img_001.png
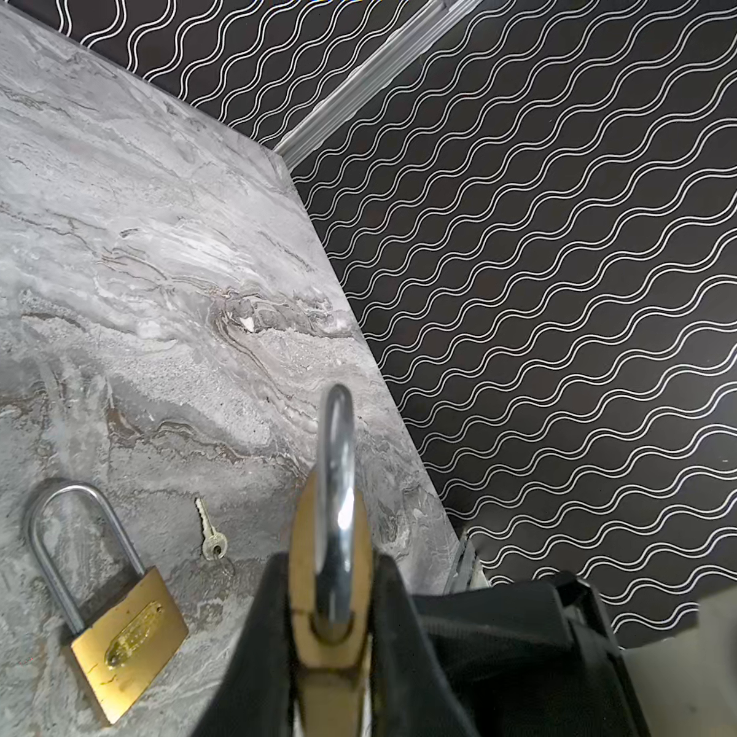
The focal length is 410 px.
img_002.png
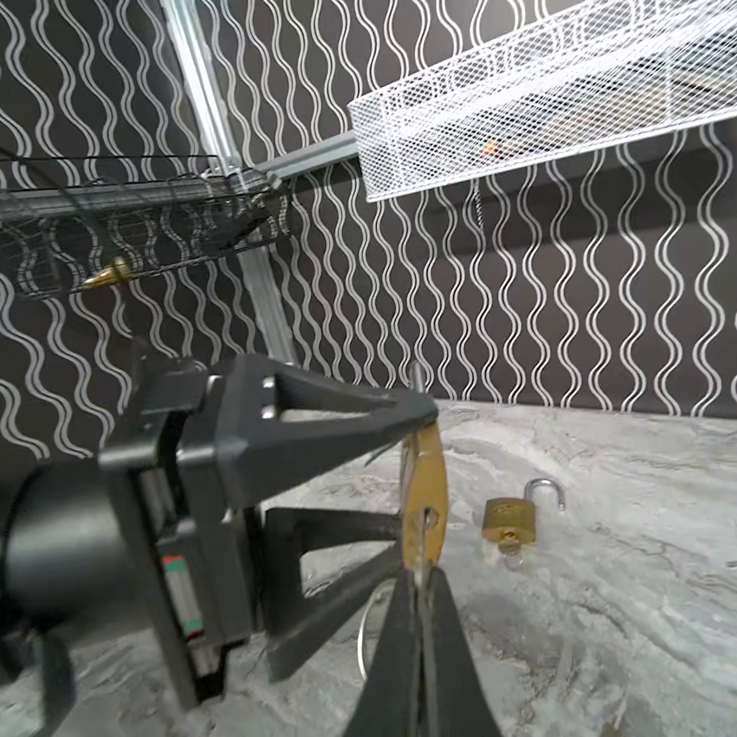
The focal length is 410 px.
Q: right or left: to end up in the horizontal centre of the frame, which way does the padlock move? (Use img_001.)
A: right
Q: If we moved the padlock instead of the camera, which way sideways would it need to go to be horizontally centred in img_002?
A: left
